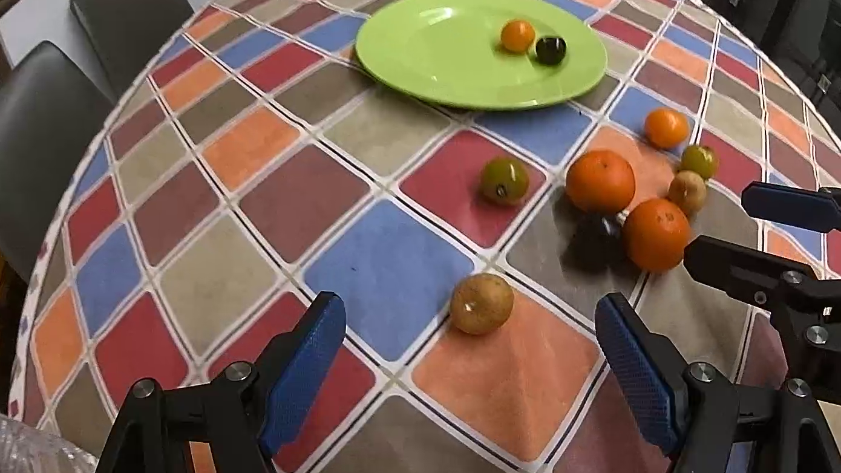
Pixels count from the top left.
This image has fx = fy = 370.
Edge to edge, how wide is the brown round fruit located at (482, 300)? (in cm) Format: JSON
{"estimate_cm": 2.7}

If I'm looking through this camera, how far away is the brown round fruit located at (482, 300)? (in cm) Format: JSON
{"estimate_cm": 15.2}

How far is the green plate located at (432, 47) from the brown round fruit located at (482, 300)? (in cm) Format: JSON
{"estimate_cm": 24.0}

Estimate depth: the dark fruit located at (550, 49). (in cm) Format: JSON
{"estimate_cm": 28.8}

